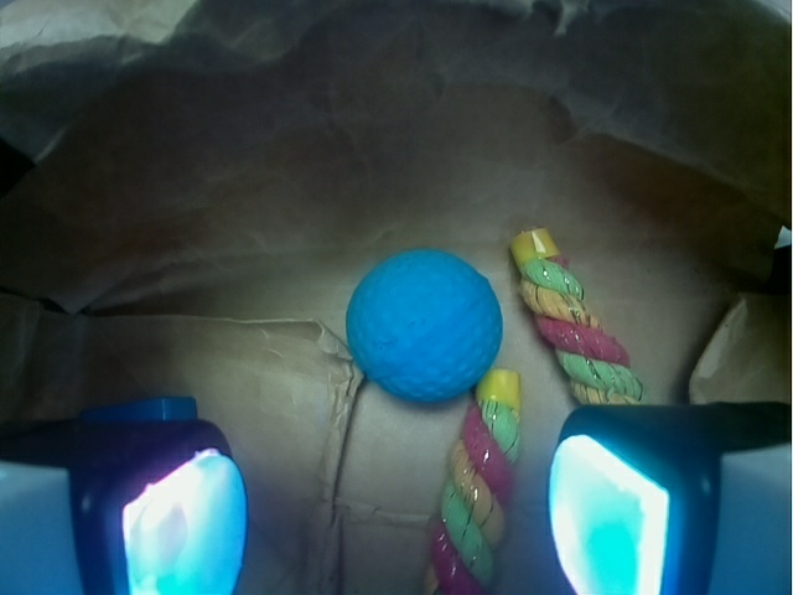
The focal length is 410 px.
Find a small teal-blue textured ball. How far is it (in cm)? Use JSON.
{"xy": [425, 322], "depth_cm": 9.3}
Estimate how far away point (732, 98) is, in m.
0.078
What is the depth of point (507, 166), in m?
0.120
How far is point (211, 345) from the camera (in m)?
0.129
